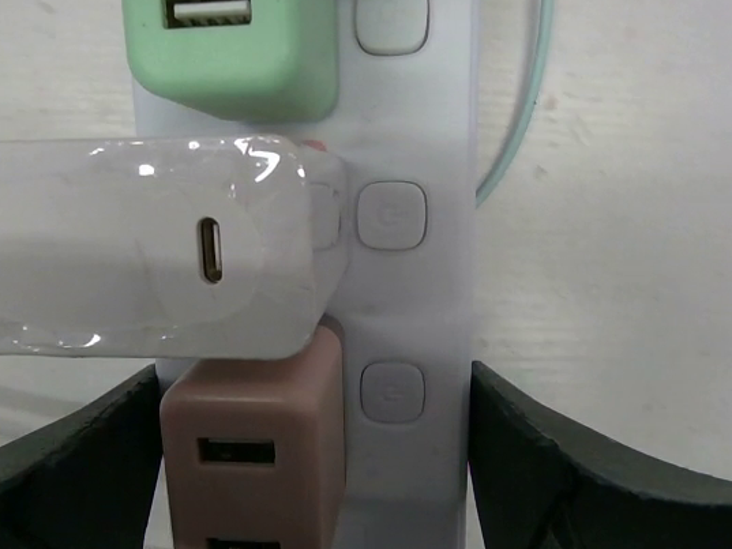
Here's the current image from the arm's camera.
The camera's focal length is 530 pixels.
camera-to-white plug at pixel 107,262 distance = 8 centimetres
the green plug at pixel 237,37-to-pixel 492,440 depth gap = 5 centimetres
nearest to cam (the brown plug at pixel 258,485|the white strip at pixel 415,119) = the brown plug
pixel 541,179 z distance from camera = 15 centimetres
